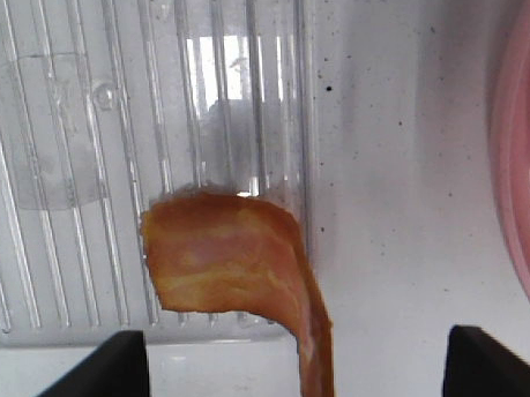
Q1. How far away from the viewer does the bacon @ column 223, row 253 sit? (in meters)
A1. 0.20m

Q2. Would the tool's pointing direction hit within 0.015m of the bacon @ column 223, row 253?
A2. no

